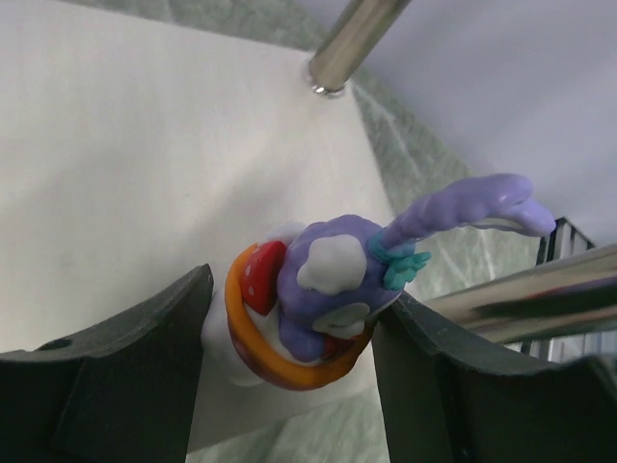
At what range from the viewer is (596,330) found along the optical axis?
118 mm

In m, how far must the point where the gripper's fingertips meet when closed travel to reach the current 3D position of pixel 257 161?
0.069

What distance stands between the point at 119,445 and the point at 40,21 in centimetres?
17.8

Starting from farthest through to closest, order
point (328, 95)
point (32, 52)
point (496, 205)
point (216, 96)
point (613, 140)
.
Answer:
point (613, 140) > point (328, 95) > point (216, 96) > point (32, 52) > point (496, 205)

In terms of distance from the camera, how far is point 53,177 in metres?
0.142

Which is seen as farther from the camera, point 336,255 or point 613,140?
point 613,140

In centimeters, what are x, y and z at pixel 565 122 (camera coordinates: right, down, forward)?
(25.2, -10.8, 36.4)

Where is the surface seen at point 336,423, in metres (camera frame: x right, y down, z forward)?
(0.018, 0.114, 0.226)

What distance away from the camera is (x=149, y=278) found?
145 millimetres

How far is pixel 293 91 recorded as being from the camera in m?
0.219

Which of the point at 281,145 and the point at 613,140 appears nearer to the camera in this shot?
the point at 281,145

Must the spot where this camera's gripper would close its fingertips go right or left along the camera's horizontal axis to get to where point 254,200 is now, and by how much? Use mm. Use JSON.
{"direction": "left", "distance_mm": 19}

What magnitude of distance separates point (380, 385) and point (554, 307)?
0.061 m

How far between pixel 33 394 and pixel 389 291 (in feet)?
0.227

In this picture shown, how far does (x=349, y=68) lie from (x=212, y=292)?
5.95 inches

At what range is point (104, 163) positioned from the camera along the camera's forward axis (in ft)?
0.501

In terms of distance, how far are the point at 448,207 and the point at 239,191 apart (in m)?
0.127

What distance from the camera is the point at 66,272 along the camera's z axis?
133 millimetres

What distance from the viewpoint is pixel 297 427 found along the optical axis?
21.4 centimetres

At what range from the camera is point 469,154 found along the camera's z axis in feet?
1.411

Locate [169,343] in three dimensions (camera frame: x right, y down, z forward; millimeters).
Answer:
(-36, 29, 99)

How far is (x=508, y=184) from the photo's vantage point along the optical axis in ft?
0.201

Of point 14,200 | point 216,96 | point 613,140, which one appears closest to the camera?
point 14,200

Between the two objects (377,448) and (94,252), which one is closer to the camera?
(94,252)

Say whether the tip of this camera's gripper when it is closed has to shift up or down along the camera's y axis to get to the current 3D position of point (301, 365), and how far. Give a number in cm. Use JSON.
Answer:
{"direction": "down", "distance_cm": 1.7}

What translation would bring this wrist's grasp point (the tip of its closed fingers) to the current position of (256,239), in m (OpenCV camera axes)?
(-0.017, -0.015, 0.023)

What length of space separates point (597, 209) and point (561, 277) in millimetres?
384
